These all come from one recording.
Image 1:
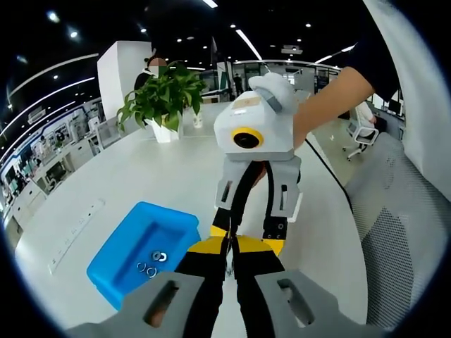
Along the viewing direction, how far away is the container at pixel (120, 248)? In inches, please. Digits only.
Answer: 6.4
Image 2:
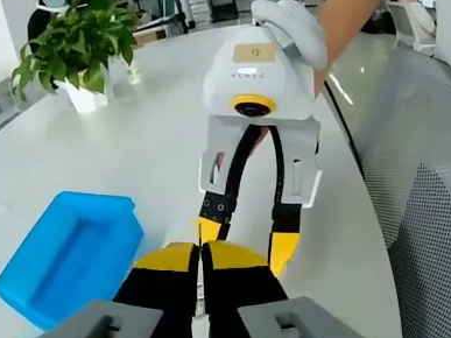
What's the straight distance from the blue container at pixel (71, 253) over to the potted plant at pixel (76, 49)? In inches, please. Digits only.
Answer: 17.0
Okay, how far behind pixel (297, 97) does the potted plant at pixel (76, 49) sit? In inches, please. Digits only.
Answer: 11.2
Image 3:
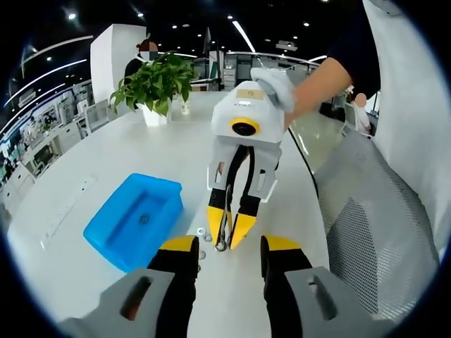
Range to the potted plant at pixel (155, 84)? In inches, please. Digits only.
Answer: 16.6
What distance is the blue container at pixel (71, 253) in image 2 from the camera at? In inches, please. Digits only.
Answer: 9.8
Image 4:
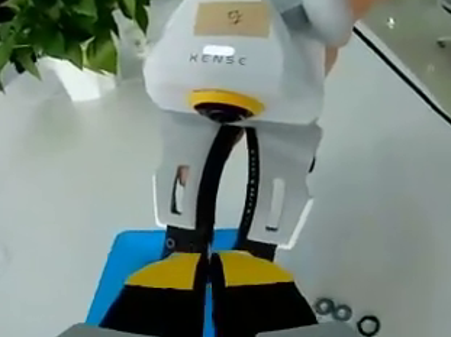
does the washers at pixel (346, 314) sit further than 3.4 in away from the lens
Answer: yep
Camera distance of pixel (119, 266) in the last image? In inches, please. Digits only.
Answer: 9.1
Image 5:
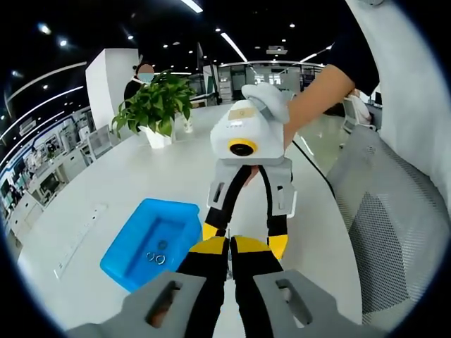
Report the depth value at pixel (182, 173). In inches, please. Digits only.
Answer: 16.5
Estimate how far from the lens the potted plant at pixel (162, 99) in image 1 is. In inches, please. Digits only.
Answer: 16.4
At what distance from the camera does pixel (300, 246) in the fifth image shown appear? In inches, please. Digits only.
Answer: 7.5
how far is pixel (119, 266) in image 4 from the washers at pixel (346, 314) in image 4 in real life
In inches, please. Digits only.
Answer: 7.1
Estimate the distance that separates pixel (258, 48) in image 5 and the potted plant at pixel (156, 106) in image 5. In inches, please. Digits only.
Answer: 229.9
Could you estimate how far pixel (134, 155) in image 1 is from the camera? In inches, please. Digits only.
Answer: 21.0
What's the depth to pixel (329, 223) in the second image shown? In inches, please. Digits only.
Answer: 9.7
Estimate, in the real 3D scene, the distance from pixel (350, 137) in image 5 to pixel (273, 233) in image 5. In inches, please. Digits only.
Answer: 11.6
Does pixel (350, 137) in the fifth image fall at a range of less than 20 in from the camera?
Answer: yep
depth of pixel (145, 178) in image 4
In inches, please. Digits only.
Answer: 14.7
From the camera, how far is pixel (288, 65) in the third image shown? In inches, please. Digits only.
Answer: 173.9
